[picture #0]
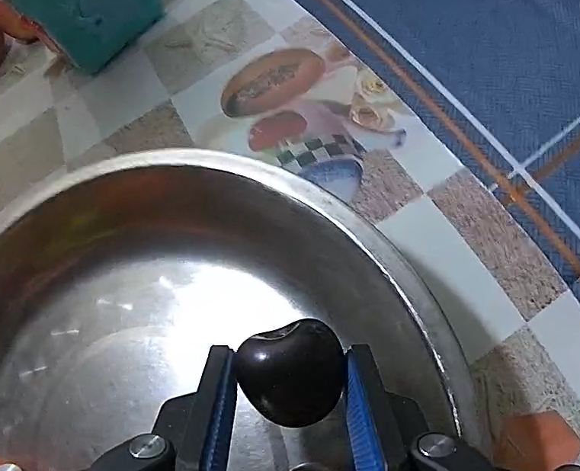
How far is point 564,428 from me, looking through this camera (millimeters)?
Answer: ~124 millimetres
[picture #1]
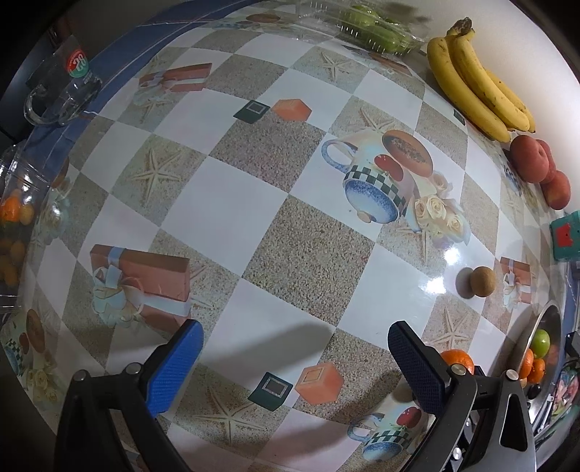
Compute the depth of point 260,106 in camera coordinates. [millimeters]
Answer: ~152 millimetres
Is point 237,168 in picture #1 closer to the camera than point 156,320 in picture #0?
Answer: yes
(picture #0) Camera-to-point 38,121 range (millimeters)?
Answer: ~260 millimetres
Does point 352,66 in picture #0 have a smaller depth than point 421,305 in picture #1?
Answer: no
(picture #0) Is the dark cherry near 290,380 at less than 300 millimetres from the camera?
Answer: yes
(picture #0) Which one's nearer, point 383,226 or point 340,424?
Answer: point 340,424
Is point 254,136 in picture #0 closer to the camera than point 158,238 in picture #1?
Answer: no
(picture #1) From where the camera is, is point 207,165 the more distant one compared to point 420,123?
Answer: no
